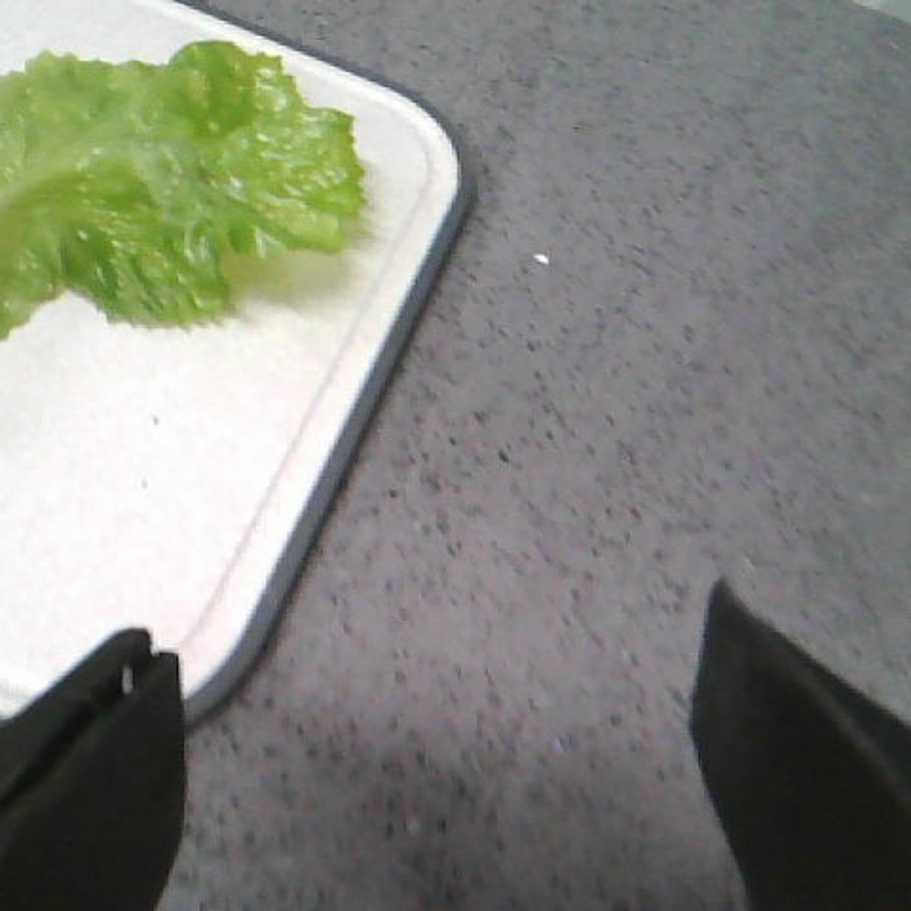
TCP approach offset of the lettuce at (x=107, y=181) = 18.4 centimetres
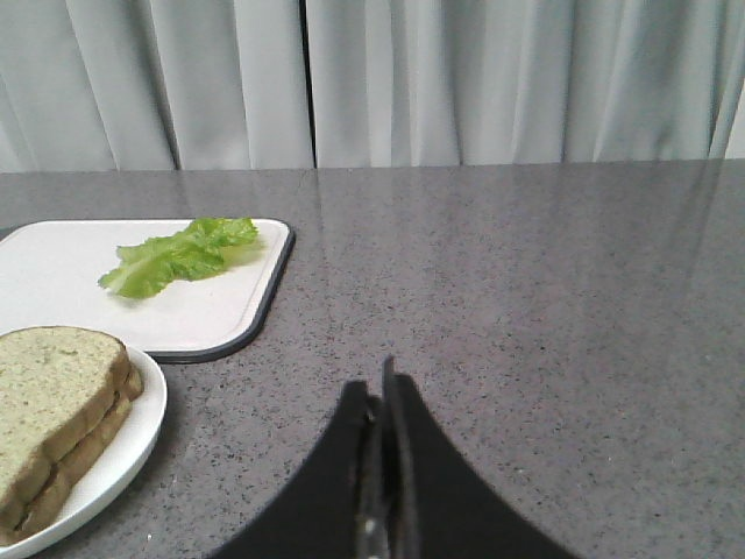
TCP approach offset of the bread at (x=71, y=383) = 20.2 centimetres
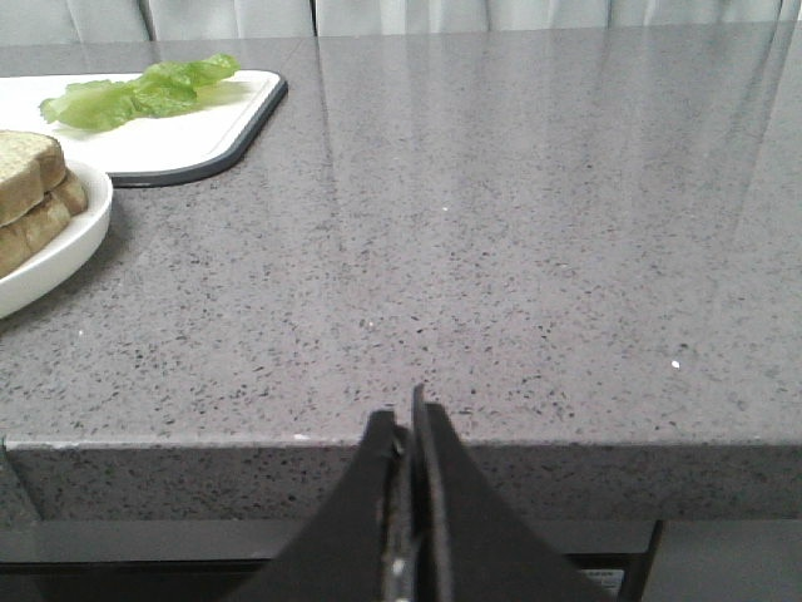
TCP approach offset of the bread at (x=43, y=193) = 19.8 centimetres
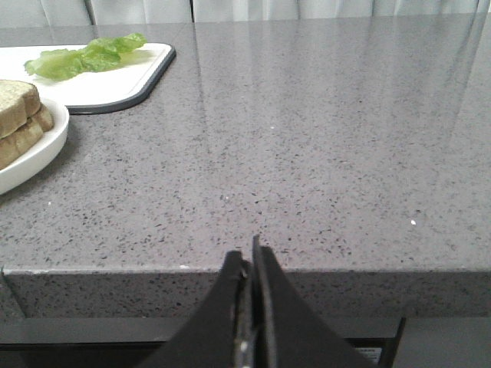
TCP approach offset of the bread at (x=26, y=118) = 20.0 centimetres
